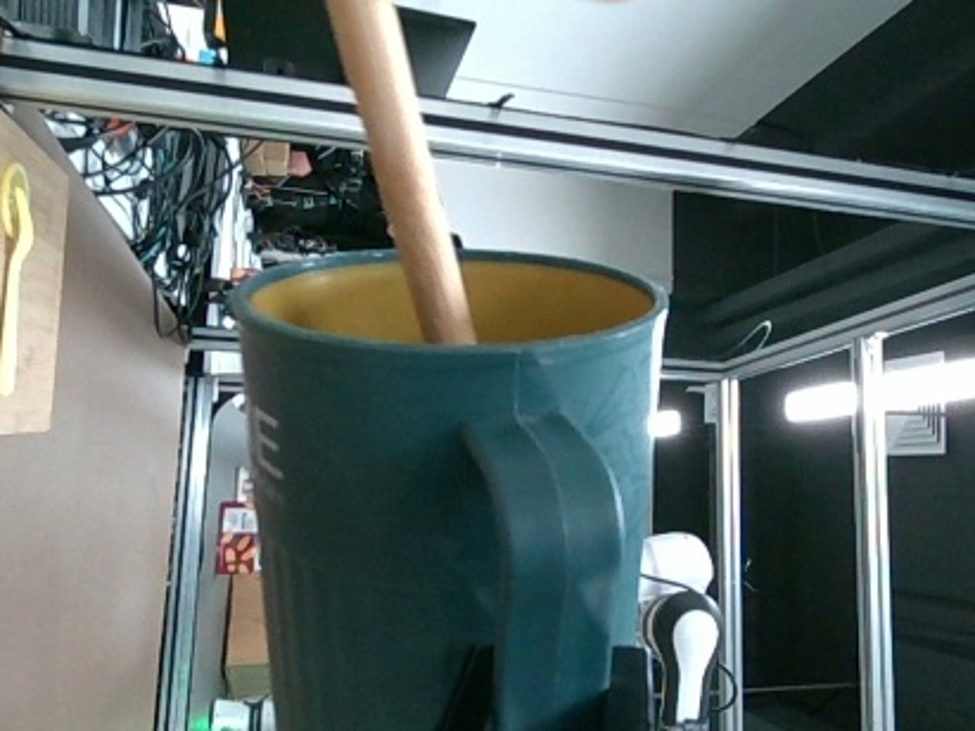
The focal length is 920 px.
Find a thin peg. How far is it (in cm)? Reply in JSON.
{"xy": [390, 126], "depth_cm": 14.8}
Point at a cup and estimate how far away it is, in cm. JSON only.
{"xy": [357, 556], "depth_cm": 14.2}
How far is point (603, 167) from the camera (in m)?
0.806
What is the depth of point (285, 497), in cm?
14.7
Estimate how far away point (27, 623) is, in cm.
85.7
